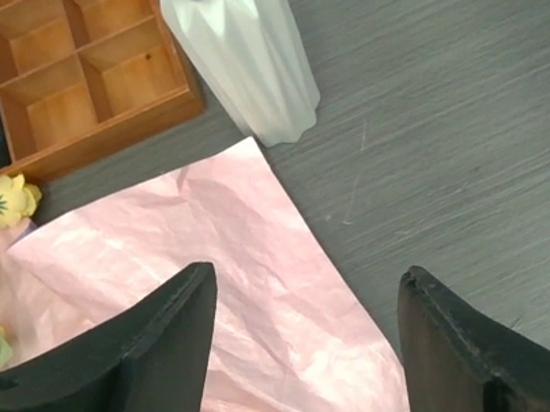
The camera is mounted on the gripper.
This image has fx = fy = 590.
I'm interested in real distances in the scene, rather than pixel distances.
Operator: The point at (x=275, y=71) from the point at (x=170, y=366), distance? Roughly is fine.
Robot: Approximately 34cm.
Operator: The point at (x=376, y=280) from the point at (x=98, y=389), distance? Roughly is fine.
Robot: Approximately 43cm.
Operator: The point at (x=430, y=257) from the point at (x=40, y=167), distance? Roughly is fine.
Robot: Approximately 36cm.
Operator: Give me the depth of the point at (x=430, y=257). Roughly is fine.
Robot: The depth is 49cm.
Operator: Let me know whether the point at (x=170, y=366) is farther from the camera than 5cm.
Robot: yes
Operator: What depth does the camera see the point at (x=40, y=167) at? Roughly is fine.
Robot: I'd estimate 55cm.
